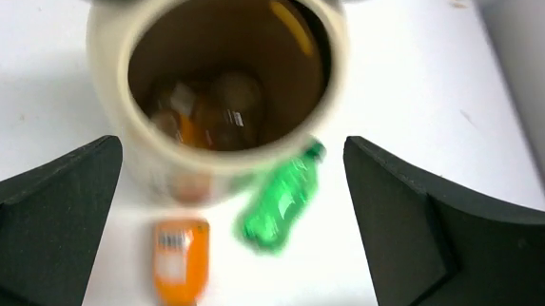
Input: Suppose a calibration error shifted a marker from the orange bottle at (181,255) to the green bottle at (265,223). In which direction is the shift, left or right?
Output: right
Input: Would sliding the orange bottle at (181,255) rightward in the image start closing the horizontal gap to the green bottle at (265,223)?
Output: yes
